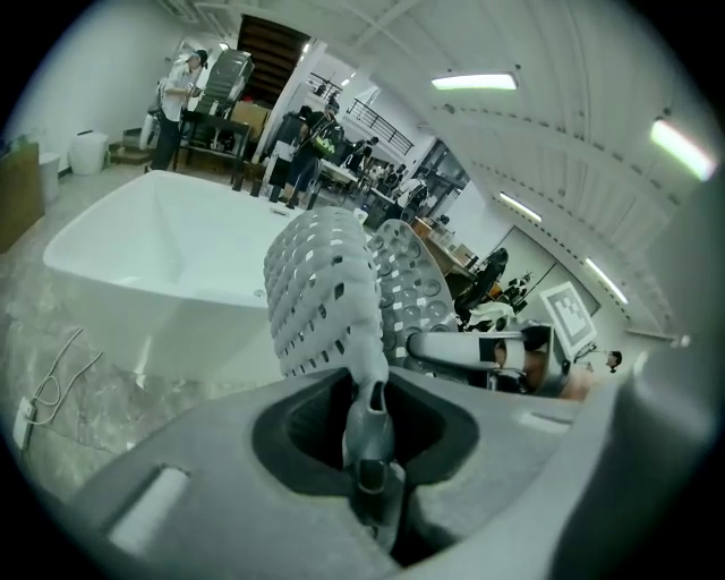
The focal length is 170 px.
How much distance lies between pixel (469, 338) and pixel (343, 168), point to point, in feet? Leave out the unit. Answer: 11.4
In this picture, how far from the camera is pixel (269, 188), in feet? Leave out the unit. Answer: 7.1
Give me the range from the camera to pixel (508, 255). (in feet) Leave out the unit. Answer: 4.9
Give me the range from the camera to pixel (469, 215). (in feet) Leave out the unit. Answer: 16.9
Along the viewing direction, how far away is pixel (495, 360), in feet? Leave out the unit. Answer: 0.4
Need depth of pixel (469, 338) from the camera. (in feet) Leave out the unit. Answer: 0.4
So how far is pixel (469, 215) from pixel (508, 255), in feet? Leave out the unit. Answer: 15.5
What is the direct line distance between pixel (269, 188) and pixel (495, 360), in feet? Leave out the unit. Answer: 9.7
